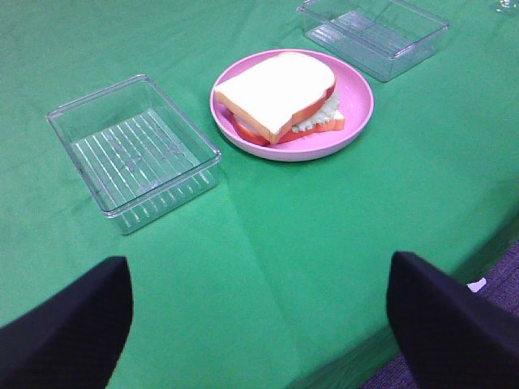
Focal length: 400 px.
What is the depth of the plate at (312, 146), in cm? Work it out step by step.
True size: about 20.8 cm
Opposite edges: (210, 104), (373, 104)
Apparent size = 373 - 210 = 163 px
Depth = focal length * true size / apparent size = 400 * 20.8 / 163 = 51.0 cm
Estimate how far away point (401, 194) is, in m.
0.451
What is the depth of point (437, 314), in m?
0.093
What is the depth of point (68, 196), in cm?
46.0
